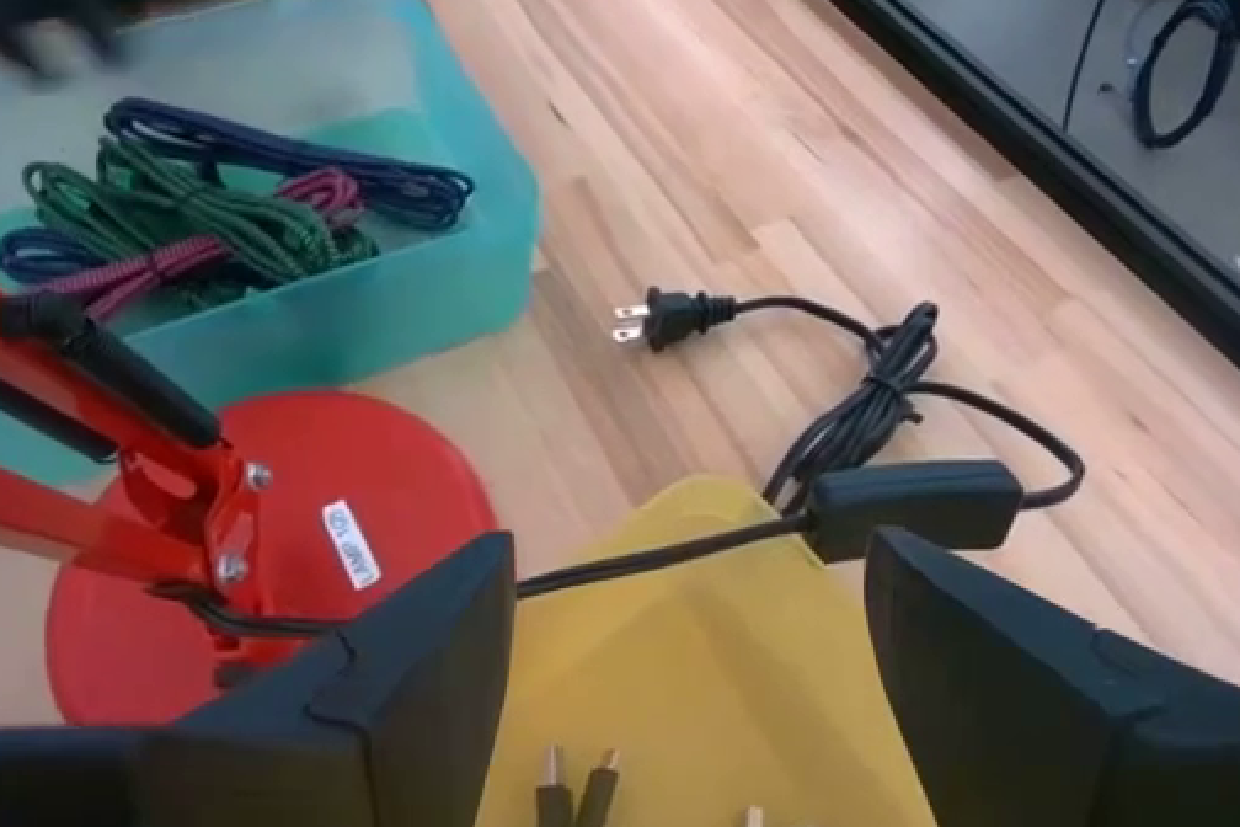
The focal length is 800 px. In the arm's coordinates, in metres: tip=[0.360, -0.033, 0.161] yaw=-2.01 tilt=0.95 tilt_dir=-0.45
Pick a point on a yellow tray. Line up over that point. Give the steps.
Yellow tray: at (677, 596)
Going straight down, the gripper lands at: (648, 784)
Gap right in the picture ~ 0.012 m
Gap up in the picture ~ 0.062 m
Picture right, in the arm's axes = (cos(yaw), sin(yaw)) = (cos(-2.01), sin(-2.01)) = (-0.425, -0.905)
Picture up, in the arm's axes = (-sin(yaw), cos(yaw)) = (0.905, -0.425)
Move = gap right * picture right + gap up * picture up = 0.012 * (-0.425, -0.905) + 0.062 * (0.905, -0.425) = (0.051, -0.037) m
New position = tip + move = (0.360, -0.033) + (0.051, -0.037) = (0.411, -0.070) m
Length of the move = sqrt(0.051**2 + (-0.037)**2) = 0.063 m
Lined up before the move (within 0.02 m)? 0.063 >= 0.02, so no
